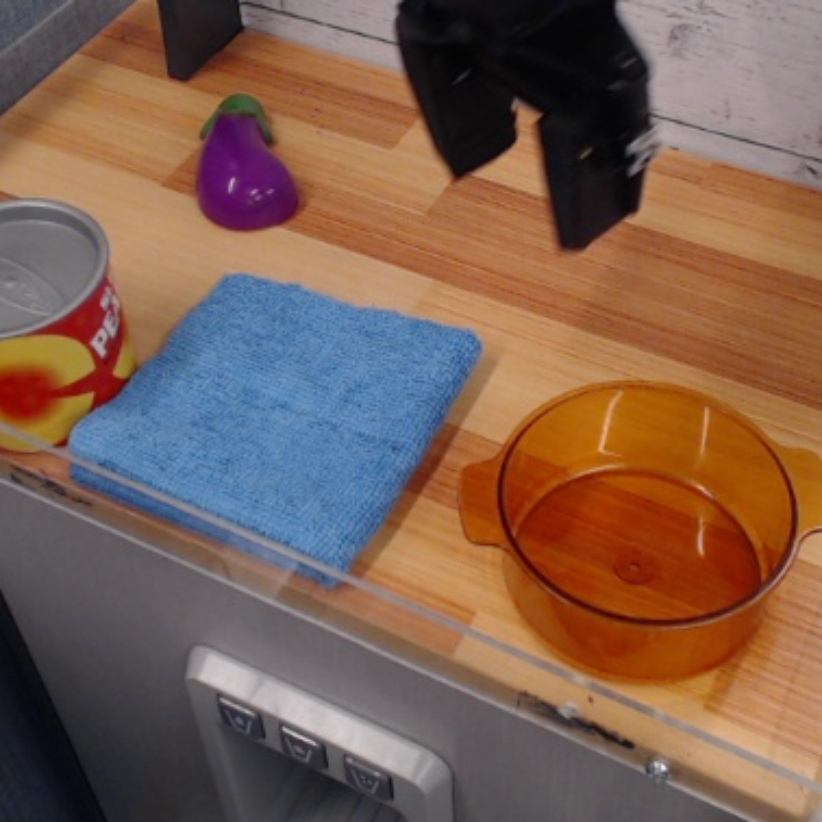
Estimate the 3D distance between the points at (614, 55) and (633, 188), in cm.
5.4
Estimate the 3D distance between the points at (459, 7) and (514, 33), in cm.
2.0
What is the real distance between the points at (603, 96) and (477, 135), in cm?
8.0
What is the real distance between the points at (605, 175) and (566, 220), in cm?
1.7
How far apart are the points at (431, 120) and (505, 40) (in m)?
0.064
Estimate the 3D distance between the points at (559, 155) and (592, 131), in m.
0.012
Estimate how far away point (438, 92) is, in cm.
39.0
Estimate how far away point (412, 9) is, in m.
0.384
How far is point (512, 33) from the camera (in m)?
0.340
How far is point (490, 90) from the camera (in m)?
0.403
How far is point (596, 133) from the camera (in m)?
0.340
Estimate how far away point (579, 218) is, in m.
0.360
